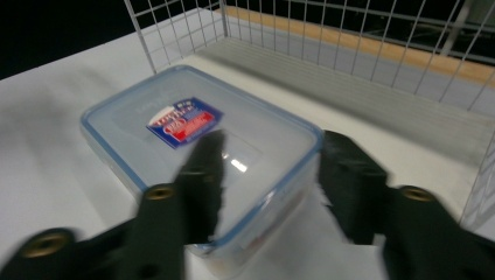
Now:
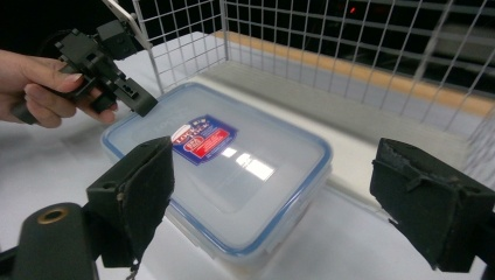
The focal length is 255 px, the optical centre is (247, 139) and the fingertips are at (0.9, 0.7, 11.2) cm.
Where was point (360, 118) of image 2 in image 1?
[366, 97]
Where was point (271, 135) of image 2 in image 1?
[259, 118]
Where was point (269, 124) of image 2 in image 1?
[258, 105]
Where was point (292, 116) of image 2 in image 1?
[292, 96]
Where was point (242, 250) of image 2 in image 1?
[212, 243]
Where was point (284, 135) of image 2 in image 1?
[273, 118]
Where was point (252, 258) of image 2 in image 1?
[225, 253]
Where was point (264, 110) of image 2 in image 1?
[256, 93]
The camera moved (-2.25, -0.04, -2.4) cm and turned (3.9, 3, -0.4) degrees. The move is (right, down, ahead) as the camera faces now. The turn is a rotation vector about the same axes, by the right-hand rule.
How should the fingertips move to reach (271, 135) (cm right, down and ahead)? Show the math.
Match in image 1: (259, 118)
Lens distortion: small
Without the rotation = (259, 118) rotated by (-3.9, -3, 0.4) degrees = (246, 135)
Disparity in x = 246 − 271 = -25 px
Pixels from centre = 246 − 247 = -1 px
Depth = (focal length × move right − pixels from centre × move ahead) ÷ disparity = (255 × (-2.25) − (-1) × (-2.4)) ÷ (-25) = (-573.75 − 2.4) ÷ (-25) = -576.15 ÷ (-25) = 23.0 cm
Right of the camera = (x − centre x) × depth ÷ focal length = (271 − 247) × 23.0 ÷ 255 = 2.2 cm
Down from the camera = (y − centre y) × depth ÷ focal length = (135 − 139) × 23.0 ÷ 255 = -0.4 cm
Offset = (right, down, depth) − fingertips = (2.2, -0.4, 23.0) − (0.9, 0.7, 11.2) = (1.3, -1.1, 11.8) cm
Between the fingers? no
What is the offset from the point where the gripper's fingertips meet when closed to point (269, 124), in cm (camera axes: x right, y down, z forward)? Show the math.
Match in image 1: (258, 105)
Lens distortion: small
Without the rotation = (258, 105) rotated by (-3.9, -3, 0.4) degrees = (245, 123)
Disparity in x = 245 − 269 = -24 px
Pixels from centre = 245 − 247 = -2 px
Depth = (focal length × move right − pixels from centre × move ahead) ÷ disparity = (255 × (-2.25) − (-2) × (-2.4)) ÷ (-24) = (-573.75 − 4.8) ÷ (-24) = -578.55 ÷ (-24) = 24.1 cm
Right of the camera = (x − centre x) × depth ÷ focal length = (269 − 247) × 24.1 ÷ 255 = 2.1 cm
Down from the camera = (y − centre y) × depth ÷ focal length = (124 − 139) × 24.1 ÷ 255 = -1.4 cm
Offset = (right, down, depth) − fingertips = (2.1, -1.4, 24.1) − (0.9, 0.7, 11.2) = (1.2, -2.1, 12.9) cm
Between the fingers? no
